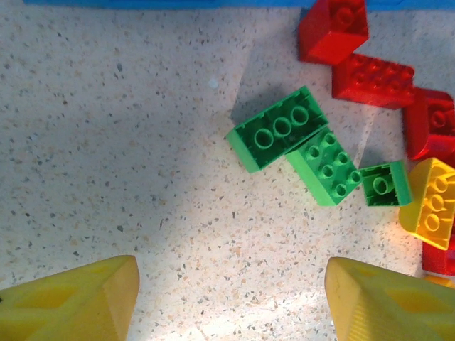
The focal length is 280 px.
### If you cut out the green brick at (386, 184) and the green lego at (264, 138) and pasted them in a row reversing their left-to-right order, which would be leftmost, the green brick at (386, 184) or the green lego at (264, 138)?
The green brick.

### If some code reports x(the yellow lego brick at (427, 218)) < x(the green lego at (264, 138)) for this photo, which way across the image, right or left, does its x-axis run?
Left.

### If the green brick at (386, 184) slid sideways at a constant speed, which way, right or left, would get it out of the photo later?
Left.

